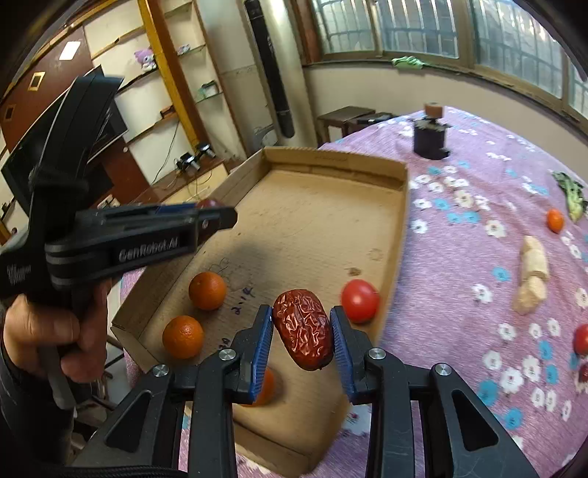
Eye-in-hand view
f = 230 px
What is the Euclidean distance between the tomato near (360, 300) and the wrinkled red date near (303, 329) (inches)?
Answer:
2.4 inches
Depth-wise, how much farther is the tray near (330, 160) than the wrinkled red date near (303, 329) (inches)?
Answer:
6.6 inches
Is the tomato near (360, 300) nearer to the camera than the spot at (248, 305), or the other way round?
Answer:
the tomato near (360, 300)
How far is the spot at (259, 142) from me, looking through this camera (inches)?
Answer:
79.3 inches
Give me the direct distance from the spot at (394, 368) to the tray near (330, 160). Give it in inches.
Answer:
10.2 inches
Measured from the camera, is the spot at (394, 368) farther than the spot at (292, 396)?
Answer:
nope
